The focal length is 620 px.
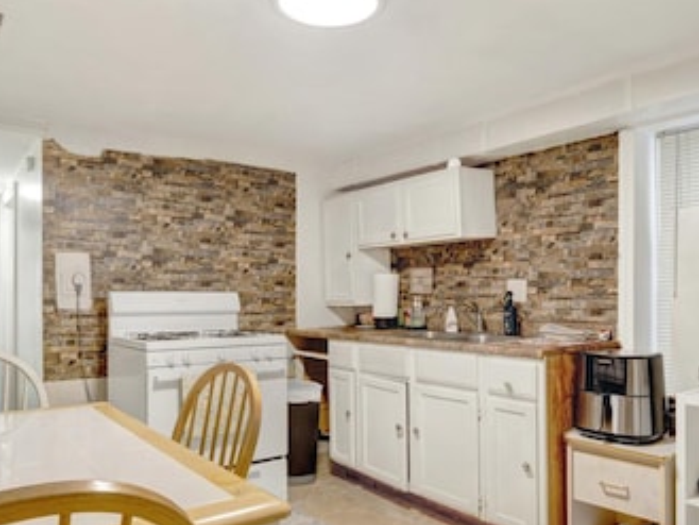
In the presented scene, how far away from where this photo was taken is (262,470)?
3289 mm

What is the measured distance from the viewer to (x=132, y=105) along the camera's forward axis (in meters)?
3.36

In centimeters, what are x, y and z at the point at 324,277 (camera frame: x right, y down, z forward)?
(-20, 13, 478)

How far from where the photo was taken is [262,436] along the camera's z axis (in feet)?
10.8

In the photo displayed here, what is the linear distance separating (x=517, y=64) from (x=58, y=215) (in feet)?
8.84

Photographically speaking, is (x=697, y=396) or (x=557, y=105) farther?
(x=557, y=105)

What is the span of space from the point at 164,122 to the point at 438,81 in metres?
1.65

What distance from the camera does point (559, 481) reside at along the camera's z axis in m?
2.68

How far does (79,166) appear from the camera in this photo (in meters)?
3.81

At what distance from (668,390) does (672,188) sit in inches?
37.8

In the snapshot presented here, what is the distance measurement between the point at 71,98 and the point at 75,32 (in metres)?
0.87

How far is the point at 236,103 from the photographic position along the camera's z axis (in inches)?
131

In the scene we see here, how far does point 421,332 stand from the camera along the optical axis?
4.05 metres

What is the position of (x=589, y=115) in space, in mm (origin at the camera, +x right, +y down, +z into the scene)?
(1127, -680, 3004)

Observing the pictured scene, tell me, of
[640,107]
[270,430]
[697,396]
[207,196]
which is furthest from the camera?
[207,196]

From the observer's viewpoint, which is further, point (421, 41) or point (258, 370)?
point (258, 370)

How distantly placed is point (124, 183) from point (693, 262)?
3210mm

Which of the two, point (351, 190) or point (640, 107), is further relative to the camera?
point (351, 190)

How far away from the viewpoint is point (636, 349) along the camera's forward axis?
301cm

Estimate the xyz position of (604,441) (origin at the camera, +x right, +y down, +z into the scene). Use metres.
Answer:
(1.07, 0.75, 2.58)

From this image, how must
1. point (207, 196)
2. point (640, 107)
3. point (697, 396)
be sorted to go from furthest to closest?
point (207, 196)
point (640, 107)
point (697, 396)

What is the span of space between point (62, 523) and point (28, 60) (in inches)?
99.1

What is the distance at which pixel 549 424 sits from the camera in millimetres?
2673
